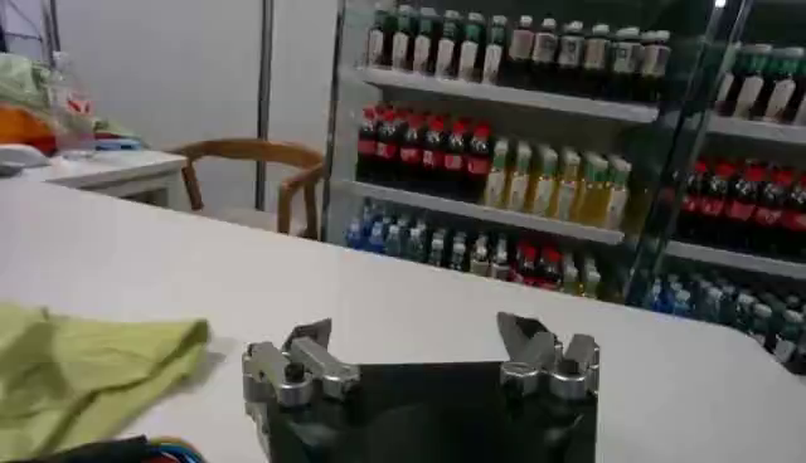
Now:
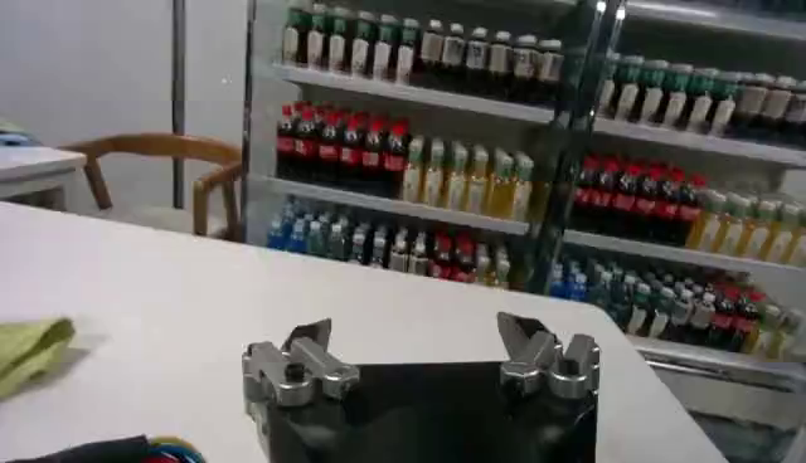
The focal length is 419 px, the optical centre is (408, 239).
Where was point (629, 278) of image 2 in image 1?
[744, 298]
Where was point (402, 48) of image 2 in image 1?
[490, 46]
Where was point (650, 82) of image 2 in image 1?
[779, 73]
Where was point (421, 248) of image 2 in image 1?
[502, 256]
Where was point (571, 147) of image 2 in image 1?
[677, 149]
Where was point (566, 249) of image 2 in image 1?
[667, 262]
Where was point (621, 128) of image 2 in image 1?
[741, 127]
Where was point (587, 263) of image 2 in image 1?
[690, 278]
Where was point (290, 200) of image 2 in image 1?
[368, 203]
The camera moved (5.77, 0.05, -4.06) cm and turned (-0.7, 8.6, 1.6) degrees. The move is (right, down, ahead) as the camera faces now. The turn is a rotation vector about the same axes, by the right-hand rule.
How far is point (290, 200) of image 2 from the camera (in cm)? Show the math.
Match in image 1: (368, 203)
Lens distortion: small
Without the rotation = (368, 203) rotated by (0.7, -8.6, -1.6) degrees = (302, 199)
Shift in x = 302 − 290 = 12 px
Pixels from centre = 302 − 408 = -106 px
Depth = (focal length × move right − pixels from centre × move ahead) ÷ shift = (419 × 5.77 − (-106) × (-4.06)) ÷ 12 = (2417.63 − 430.36) ÷ 12 = 1987.27 ÷ 12 = 165.6 cm
